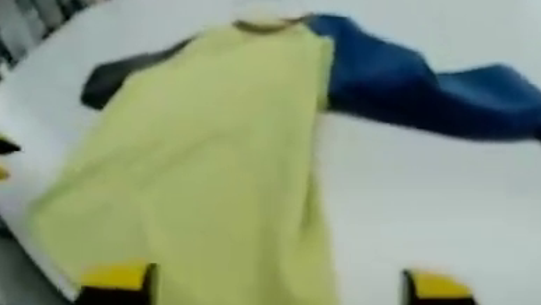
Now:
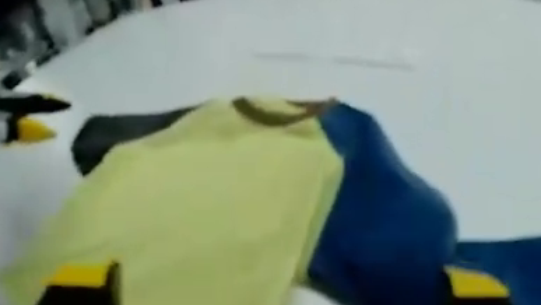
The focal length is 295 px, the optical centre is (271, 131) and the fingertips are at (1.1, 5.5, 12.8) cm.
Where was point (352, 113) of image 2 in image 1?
[330, 18]
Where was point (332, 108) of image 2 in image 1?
[313, 17]
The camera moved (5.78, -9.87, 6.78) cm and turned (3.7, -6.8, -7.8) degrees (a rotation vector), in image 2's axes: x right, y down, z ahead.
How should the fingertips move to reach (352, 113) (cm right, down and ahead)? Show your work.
In image 1: (330, 18)
Lens distortion: too large to triangulate
Estimated depth ≈ 30.1 cm
Right of the camera ≈ 8.5 cm
Down from the camera ≈ -1.9 cm
From the fingertips = (right, down, depth) − fingertips = (8.5, -1.9, 30.1) − (1.1, 5.5, 12.8) = (7.4, -7.4, 17.3) cm
Is that point where the fingertips would close? no
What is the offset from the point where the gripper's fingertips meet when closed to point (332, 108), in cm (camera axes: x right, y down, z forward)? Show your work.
In image 1: (313, 17)
Lens distortion: too large to triangulate
Estimated depth ≈ 31.7 cm
Right of the camera = (x − centre x) × depth / focal length = (332 − 271) × 31.7 / 295 = 6.6 cm
Down from the camera = (y − centre y) × depth / focal length = (108 − 131) × 31.7 / 295 = -2.5 cm
From the fingertips = (right, down, depth) − fingertips = (6.6, -2.5, 31.7) − (1.1, 5.5, 12.8) = (5.5, -8.0, 18.9) cm
Is that point where the fingertips would close? no
